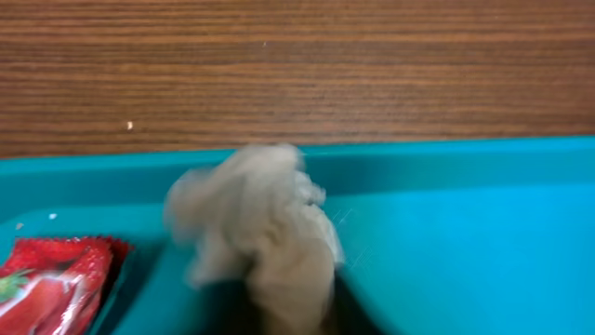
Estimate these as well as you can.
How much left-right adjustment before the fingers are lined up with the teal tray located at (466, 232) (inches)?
2.5 in right, roughly.
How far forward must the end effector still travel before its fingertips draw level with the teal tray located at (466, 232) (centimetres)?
1.8 cm from the fingertips.
